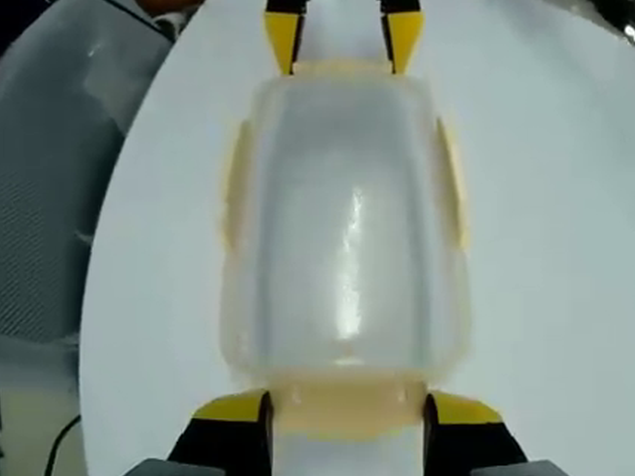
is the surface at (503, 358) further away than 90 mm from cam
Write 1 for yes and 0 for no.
1

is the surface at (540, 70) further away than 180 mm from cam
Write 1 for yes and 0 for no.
1

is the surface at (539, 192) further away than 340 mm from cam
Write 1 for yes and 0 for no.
0

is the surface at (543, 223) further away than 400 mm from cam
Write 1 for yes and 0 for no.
0

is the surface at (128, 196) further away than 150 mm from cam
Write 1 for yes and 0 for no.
1

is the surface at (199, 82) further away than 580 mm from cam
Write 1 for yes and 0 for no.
0

